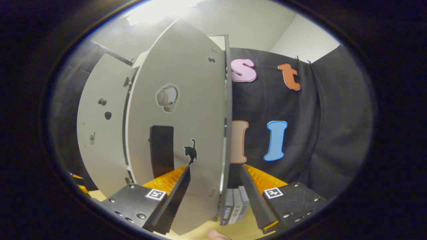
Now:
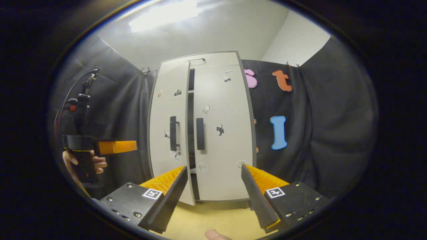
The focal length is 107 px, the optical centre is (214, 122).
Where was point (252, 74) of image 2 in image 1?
[251, 65]
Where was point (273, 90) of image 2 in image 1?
[276, 87]
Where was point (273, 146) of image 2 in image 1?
[266, 157]
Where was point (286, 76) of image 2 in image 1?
[295, 72]
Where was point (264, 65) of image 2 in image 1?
[268, 56]
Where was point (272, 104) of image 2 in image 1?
[273, 105]
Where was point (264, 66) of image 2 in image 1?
[267, 57]
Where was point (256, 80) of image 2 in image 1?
[255, 73]
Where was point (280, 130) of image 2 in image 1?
[277, 138]
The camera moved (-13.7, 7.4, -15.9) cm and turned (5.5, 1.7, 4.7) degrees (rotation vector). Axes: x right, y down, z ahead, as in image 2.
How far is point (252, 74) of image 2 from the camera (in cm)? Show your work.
In image 1: (251, 65)
Lens distortion: too large to triangulate
Estimated depth ~ 87.3 cm
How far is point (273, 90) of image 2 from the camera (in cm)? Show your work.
In image 1: (276, 87)
Lens distortion: too large to triangulate
Estimated depth ~ 83.3 cm
